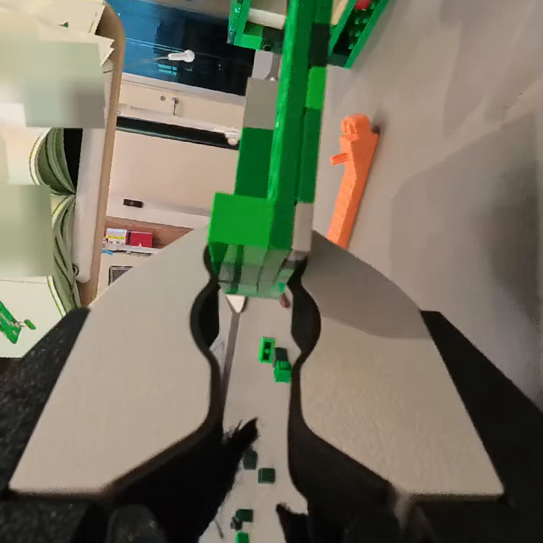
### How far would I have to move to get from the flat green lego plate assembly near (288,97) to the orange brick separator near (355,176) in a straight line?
12.7 centimeters

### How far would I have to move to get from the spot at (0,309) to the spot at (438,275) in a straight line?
44.7 centimeters

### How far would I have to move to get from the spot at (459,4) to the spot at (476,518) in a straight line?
15.0 centimeters

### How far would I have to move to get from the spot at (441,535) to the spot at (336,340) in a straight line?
3.6 centimeters

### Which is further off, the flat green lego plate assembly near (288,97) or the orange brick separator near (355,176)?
The orange brick separator

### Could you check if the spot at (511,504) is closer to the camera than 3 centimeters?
No

